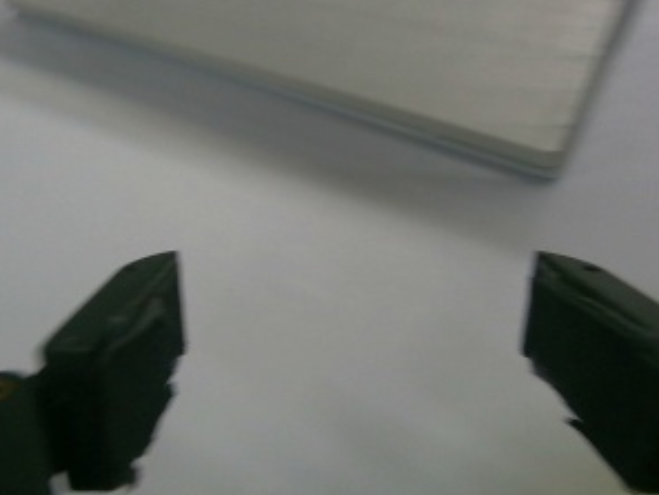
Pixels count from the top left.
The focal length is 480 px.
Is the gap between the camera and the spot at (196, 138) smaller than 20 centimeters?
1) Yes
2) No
2) No
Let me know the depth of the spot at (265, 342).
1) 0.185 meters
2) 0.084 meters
1) 0.185 meters
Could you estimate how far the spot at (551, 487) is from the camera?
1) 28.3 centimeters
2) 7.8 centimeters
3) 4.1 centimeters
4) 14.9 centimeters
4) 14.9 centimeters
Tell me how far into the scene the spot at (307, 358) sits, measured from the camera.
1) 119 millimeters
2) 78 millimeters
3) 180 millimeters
3) 180 millimeters
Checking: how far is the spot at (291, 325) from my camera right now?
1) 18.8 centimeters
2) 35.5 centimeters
1) 18.8 centimeters
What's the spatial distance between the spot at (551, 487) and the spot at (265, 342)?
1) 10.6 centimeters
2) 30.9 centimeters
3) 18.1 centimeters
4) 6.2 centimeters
1) 10.6 centimeters
